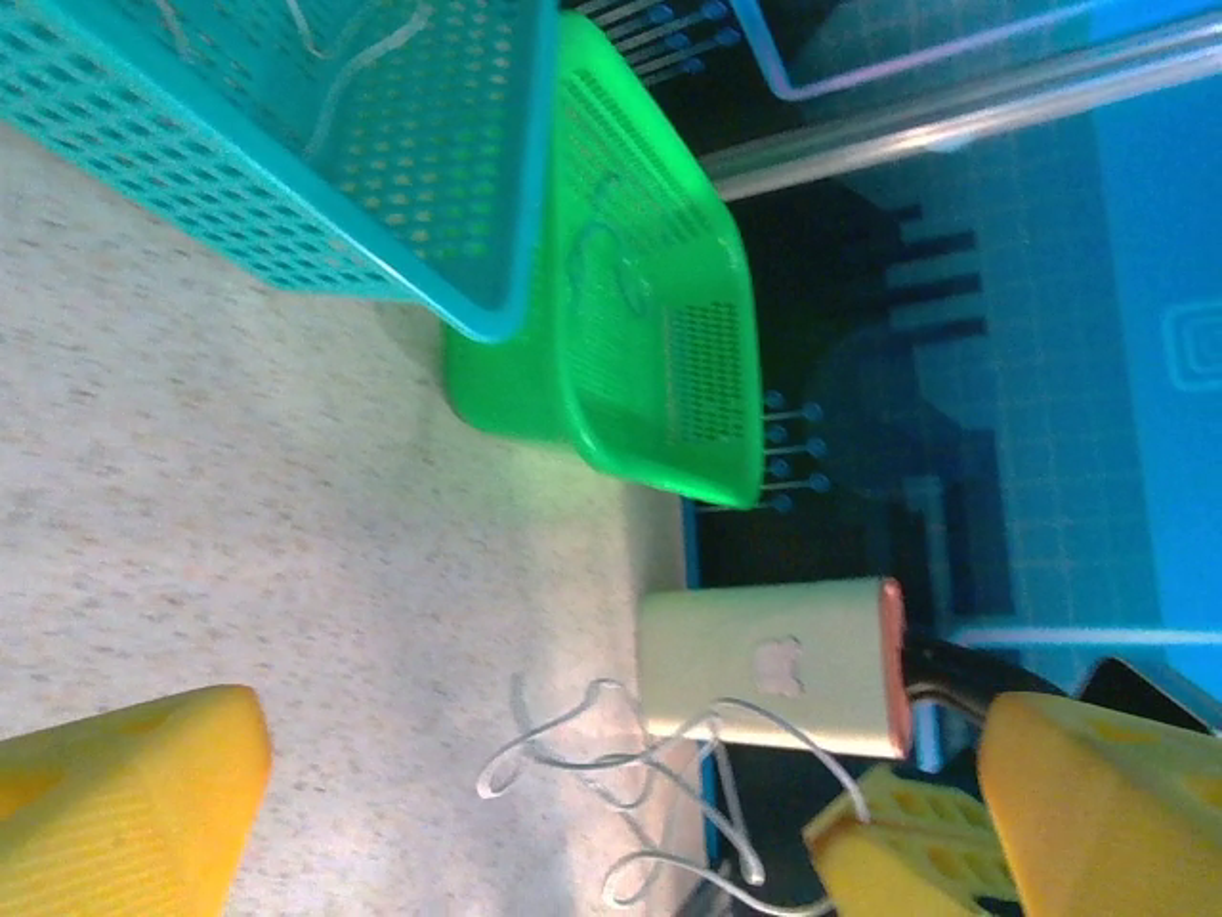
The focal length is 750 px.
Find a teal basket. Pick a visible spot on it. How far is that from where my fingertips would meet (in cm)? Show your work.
Where the fingertips would meet: pixel (621, 730), depth ≈ 9.3 cm
Teal basket: pixel (193, 104), depth ≈ 17.9 cm
Ahead = object depth - fingertip depth = 17.9 - 9.3 = 8.6 cm
Right of the fingertips ≈ -10.3 cm
Down from the fingertips ≈ -12.0 cm
Straight-line distance = √(ahead² + right² + down²) = √(8.6² + (-10.3)² + (-12.0)²) = 18.0 cm
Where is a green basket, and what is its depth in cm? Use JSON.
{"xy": [631, 367], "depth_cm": 66.2}
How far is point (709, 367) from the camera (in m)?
0.698
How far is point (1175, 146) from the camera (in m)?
0.645
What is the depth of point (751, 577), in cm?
78.3
